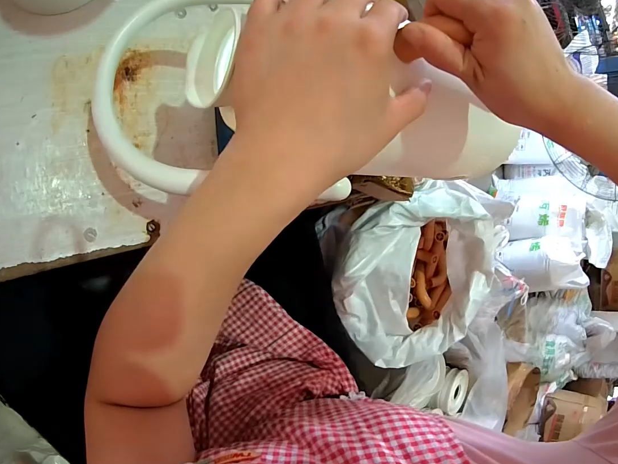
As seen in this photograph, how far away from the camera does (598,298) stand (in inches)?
112.52

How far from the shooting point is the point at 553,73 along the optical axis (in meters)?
0.16

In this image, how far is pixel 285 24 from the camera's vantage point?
0.542 ft

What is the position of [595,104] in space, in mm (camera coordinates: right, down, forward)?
(184, -83, 158)

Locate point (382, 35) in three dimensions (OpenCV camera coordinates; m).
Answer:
(0.036, -0.102, 0.158)

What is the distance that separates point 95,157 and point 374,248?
469mm

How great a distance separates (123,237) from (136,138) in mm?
98

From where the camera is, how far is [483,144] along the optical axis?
0.36m

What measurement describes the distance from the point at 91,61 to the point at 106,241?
17.8 centimetres

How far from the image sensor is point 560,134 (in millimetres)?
181

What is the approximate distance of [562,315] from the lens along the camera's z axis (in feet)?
8.41

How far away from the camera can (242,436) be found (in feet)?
1.14

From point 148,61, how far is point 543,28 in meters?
0.36

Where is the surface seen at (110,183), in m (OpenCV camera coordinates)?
(-0.196, -0.044, 0.300)

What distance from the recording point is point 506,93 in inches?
6.99

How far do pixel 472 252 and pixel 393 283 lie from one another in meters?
0.21

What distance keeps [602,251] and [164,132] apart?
3.44 metres

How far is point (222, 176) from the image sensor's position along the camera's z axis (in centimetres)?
18.1
